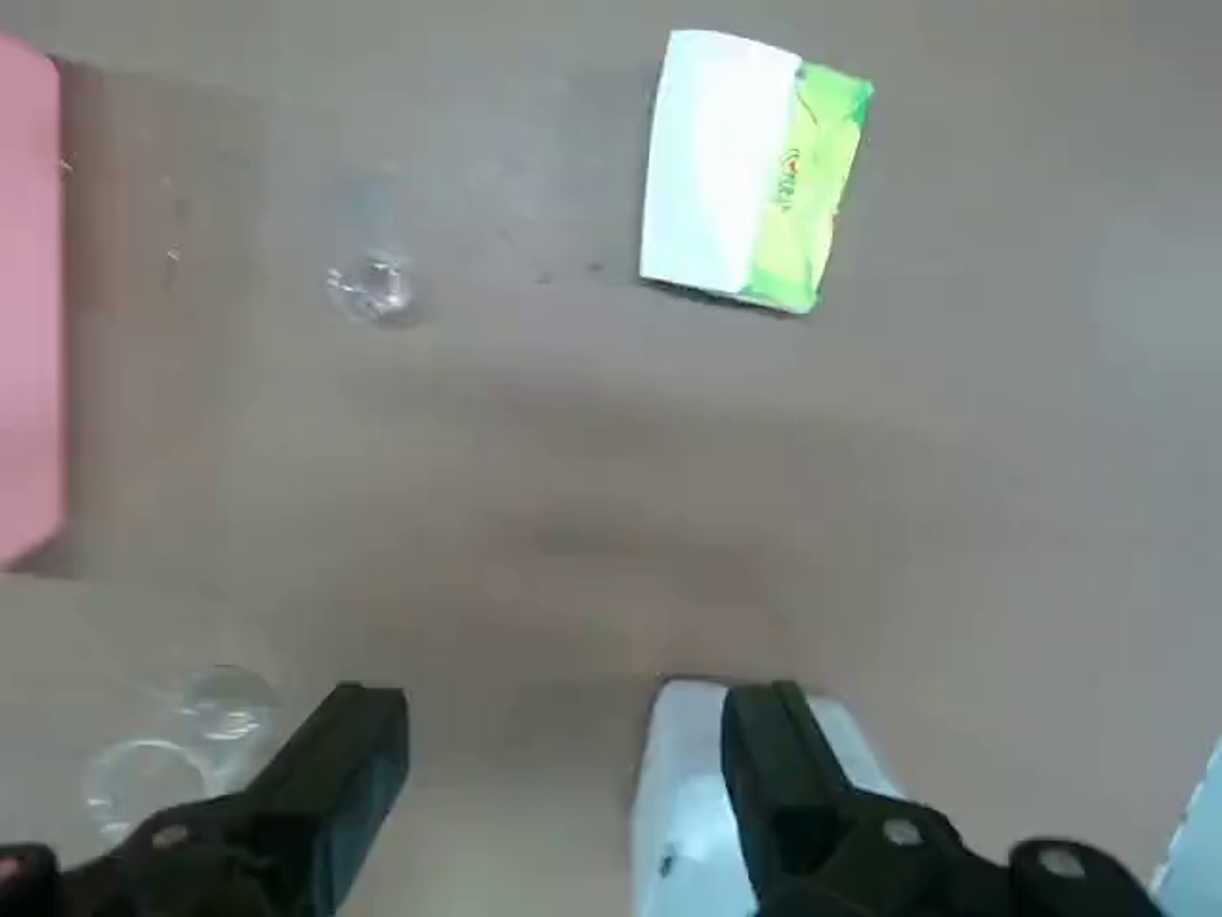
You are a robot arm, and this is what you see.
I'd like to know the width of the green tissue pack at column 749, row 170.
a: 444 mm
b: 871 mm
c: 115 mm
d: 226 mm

c

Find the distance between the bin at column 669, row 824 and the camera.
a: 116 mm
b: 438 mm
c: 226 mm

b

